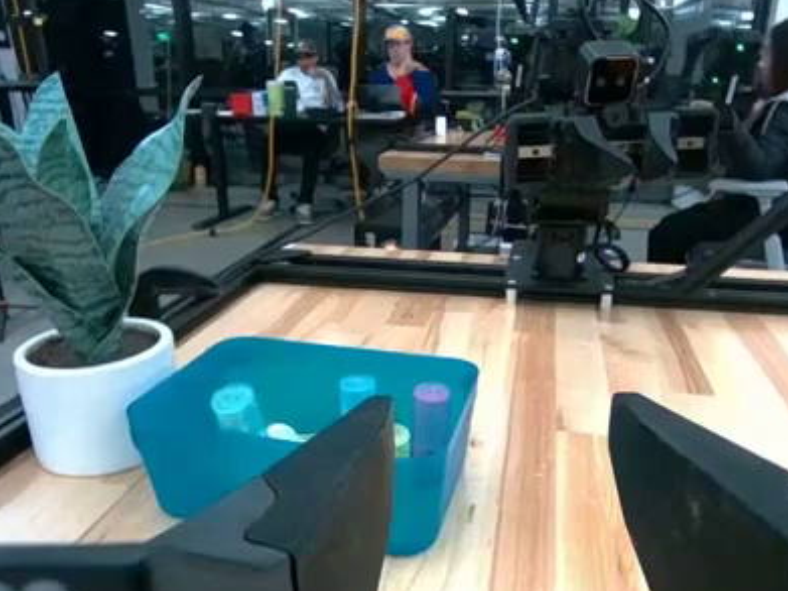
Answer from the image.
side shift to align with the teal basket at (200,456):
Left 0.15 metres.
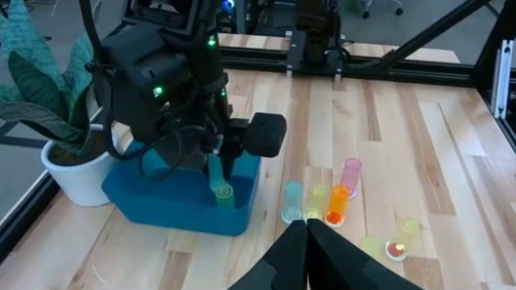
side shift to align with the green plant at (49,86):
Left 0.27 metres.
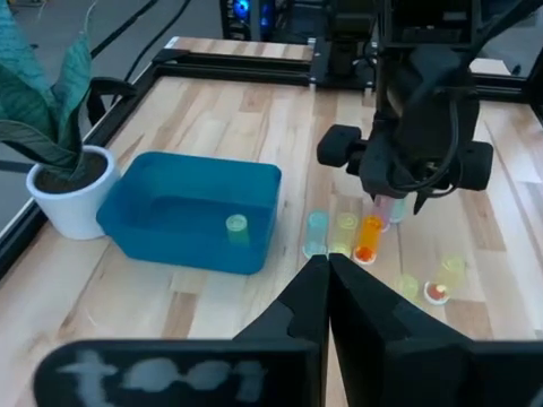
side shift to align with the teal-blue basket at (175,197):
Left 0.17 metres.
